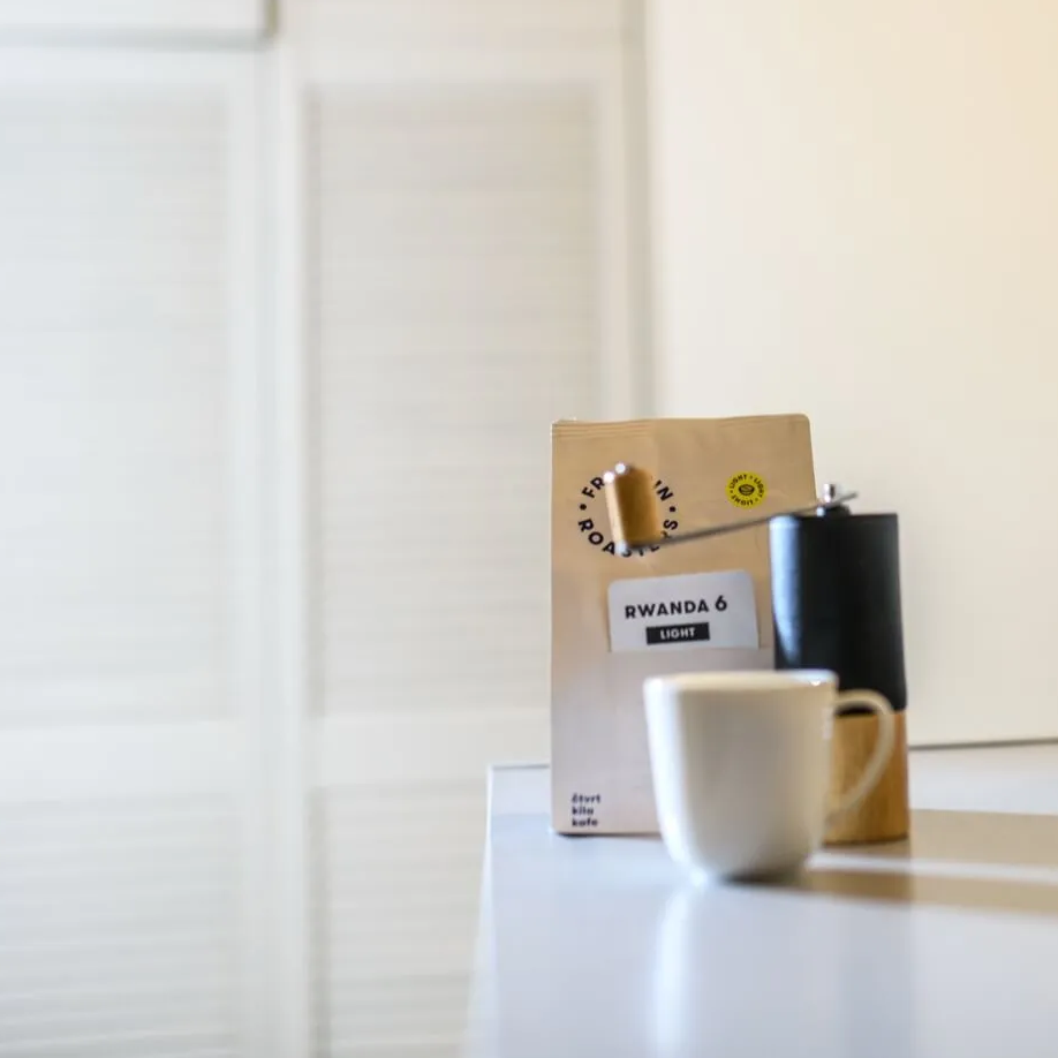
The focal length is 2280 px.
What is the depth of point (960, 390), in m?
1.341
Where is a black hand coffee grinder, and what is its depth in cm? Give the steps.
Position in the image: (822, 624)
Endpoints: (626, 465), (906, 833)
Apparent size = √((906 − 626)² + (833 − 465)²) = 462 px
Real size ≈ 19.2 cm
Distance = focal length × real size ÷ apparent size = 2280 × 19.2 ÷ 462 = 94.8 cm
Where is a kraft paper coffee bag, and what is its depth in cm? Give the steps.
Position in the image: (654, 591)
Endpoints: (565, 831), (716, 418)
Apparent size = √((716 − 565)² + (831 − 418)²) = 440 px
Real size ≈ 19.3 cm
Distance = focal length × real size ÷ apparent size = 2280 × 19.3 ÷ 440 = 100.0 cm
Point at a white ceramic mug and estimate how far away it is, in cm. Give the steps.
Position in the image: (752, 765)
Endpoints: (659, 813), (888, 701)
Apparent size = √((888 − 659)² + (813 − 701)²) = 255 px
Real size ≈ 9.7 cm
Distance = focal length × real size ÷ apparent size = 2280 × 9.7 ÷ 255 = 86.7 cm
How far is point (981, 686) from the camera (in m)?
1.329
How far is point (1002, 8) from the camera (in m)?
1.360
